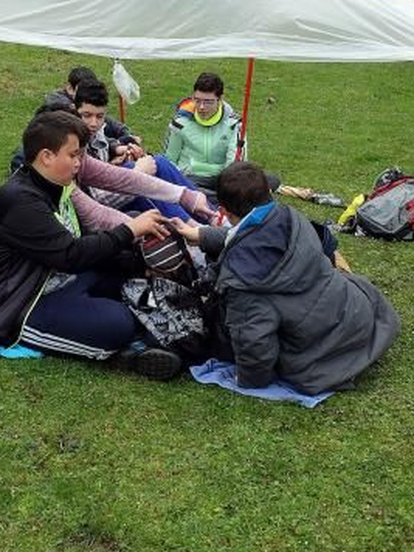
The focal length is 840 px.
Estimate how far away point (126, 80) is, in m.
7.344
